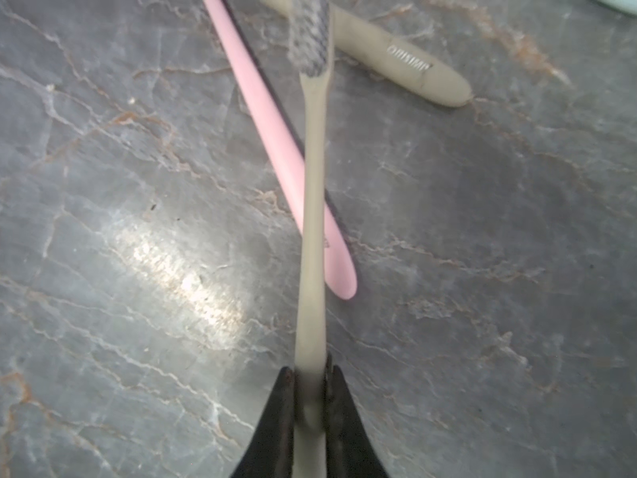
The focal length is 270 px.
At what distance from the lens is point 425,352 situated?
12.9cm

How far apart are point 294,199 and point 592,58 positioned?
15.0cm

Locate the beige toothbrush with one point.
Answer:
(313, 206)

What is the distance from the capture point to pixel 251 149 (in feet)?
0.377

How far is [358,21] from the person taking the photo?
0.359ft

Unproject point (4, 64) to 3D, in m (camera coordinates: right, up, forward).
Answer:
(-0.132, 0.068, 0.104)

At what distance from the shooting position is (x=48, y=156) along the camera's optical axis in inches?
4.25

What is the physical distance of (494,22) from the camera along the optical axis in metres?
0.121

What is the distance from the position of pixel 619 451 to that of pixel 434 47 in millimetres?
202

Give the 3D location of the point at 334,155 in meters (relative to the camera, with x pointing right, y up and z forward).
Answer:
(0.007, 0.035, 0.119)

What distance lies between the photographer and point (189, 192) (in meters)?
0.114

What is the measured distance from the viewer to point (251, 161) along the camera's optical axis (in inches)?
4.54

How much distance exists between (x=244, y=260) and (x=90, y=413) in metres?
0.095

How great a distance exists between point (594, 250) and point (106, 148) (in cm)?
22.6

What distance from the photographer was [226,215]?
116mm
